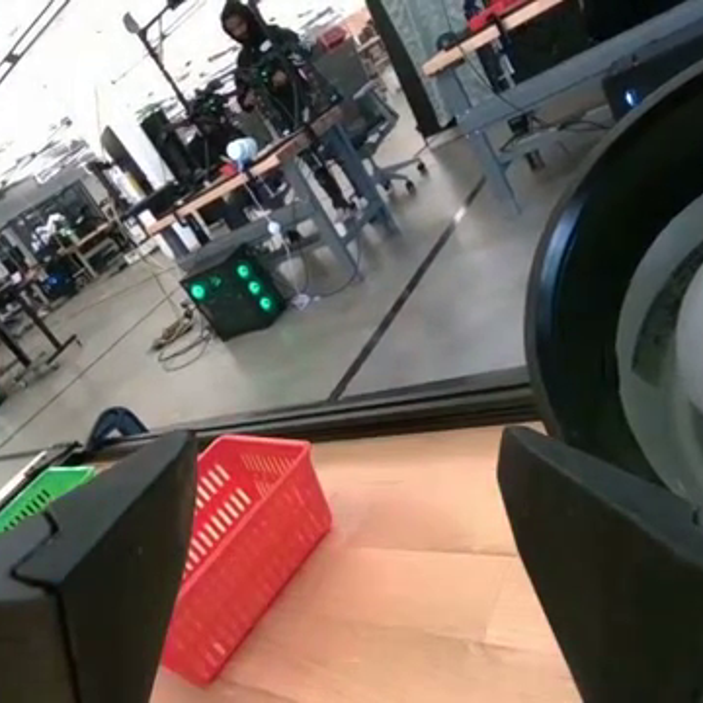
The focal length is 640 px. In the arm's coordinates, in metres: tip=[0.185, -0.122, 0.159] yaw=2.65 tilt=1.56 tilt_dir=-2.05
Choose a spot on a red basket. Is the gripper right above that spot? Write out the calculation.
Red basket: at (262, 508)
Where the gripper would land: below the picture
Offset right in the picture ~ -0.113 m
Offset up in the picture ~ 0.209 m
Picture right, in the arm's axes = (cos(yaw), sin(yaw)) = (cos(2.65), sin(2.65)) = (-0.882, 0.472)
Picture up, in the arm's axes = (-sin(yaw), cos(yaw)) = (-0.472, -0.882)
Move = offset right * picture right + offset up * picture up = -0.113 * (-0.882, 0.472) + 0.209 * (-0.472, -0.882) = (0.001, -0.238) m
Goal = tip + move = (0.185, -0.122) + (0.001, -0.238) = (0.186, -0.360) m
Length of the move = sqrt(0.001**2 + (-0.238)**2) = 0.238 m
Lined up (within 0.02 m)? 0.238 >= 0.02, so no
